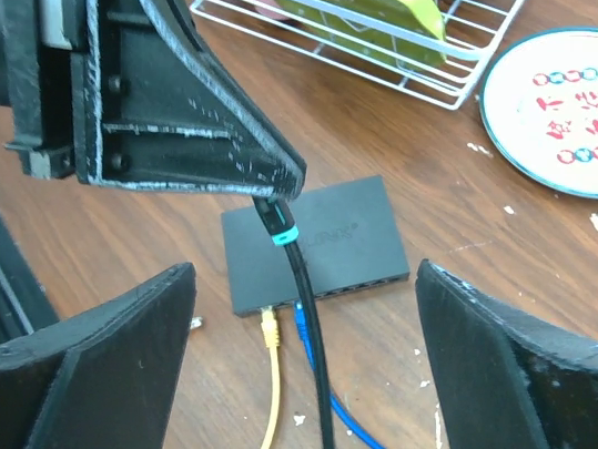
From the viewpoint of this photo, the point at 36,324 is forty-four centimetres away.
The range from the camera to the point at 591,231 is thirty-nine centimetres.
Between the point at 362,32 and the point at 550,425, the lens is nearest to the point at 550,425.
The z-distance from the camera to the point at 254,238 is forty-one centimetres.
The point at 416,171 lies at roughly forty-four centimetres from the camera.
